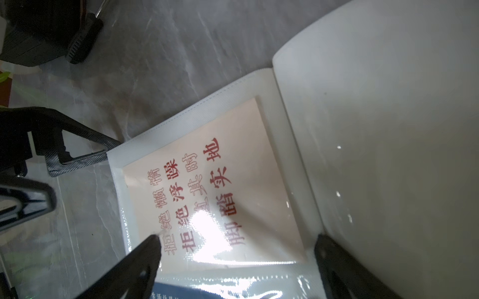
Q1. the screwdriver at pixel (80, 46) less than 30 cm from the end effector fingertips
Reply YES or NO.
A1. YES

Q2. Left or right of the gripper: the cream card at pixel (208, 195)?
A2. left

Q3. What is the projected distance from the fingertips to the cream card at pixel (208, 195) along the approach direction? (Unit: cm) Roughly is fine.
A3. about 2 cm

